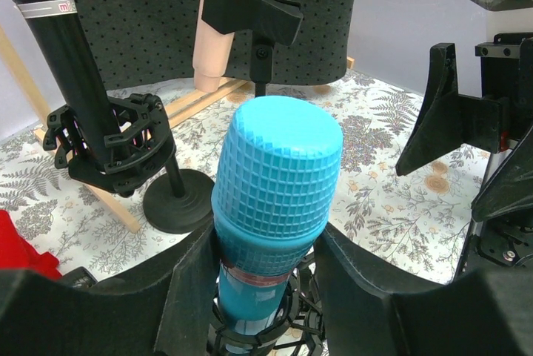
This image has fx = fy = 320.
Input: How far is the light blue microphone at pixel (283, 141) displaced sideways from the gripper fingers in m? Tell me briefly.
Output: Around 0.005 metres to the right.
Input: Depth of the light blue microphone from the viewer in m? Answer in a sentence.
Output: The depth is 0.085 metres.
